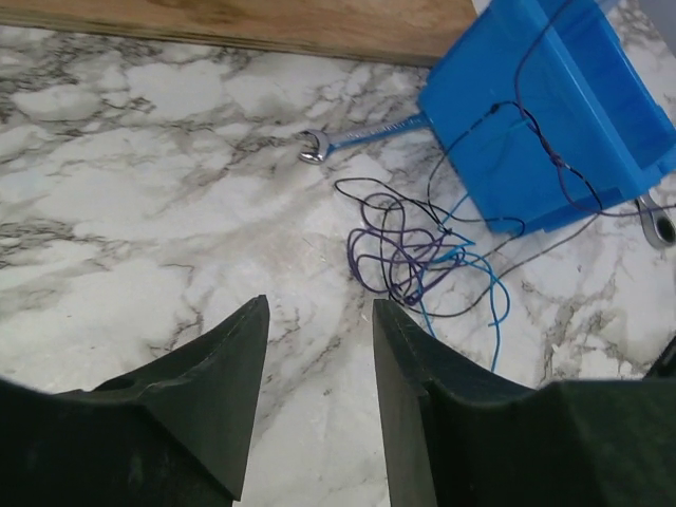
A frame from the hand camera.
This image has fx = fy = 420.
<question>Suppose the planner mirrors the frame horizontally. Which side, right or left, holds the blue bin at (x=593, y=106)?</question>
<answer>left</answer>
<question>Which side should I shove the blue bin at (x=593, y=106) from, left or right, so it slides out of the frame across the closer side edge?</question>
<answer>left</answer>
